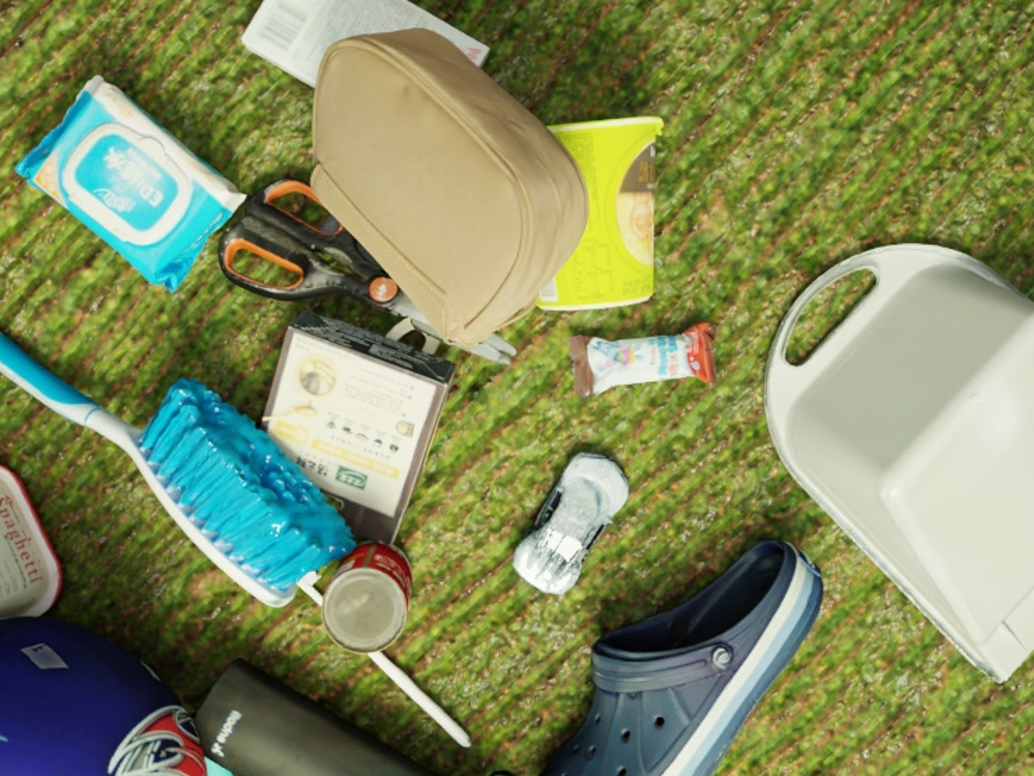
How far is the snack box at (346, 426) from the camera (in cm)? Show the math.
Edges: (422, 350), (358, 537)
Real span ≈ 13.5 cm
Span in the image = √((422 − 358)² + (537 − 350)²) = 198 px
Focal length ≈ 1280 px
Distance = focal length × real span ÷ span in the image = 1280 × 13.5 ÷ 198 = 87.3 cm
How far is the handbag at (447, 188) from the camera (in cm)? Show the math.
Edges: (330, 46), (545, 286)
Real span ≈ 20.4 cm
Span in the image = √((545 − 330)² + (286 − 46)²) = 322 px
Distance = focal length × real span ÷ span in the image = 1280 × 20.4 ÷ 322 = 81.1 cm
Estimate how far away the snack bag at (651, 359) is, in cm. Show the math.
Edges: (572, 367), (713, 352)
Real span ≈ 10.0 cm
Span in the image = √((713 − 572)² + (367 − 352)²) = 142 px
Distance = focal length × real span ÷ span in the image = 1280 × 10.0 ÷ 142 = 90.1 cm
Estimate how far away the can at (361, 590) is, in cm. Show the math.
Edges: (367, 541), (367, 654)
Real span ≈ 7.4 cm
Span in the image = 654 − 541 = 113 px
Distance = focal length × real span ÷ span in the image = 1280 × 7.4 ÷ 113 = 83.8 cm
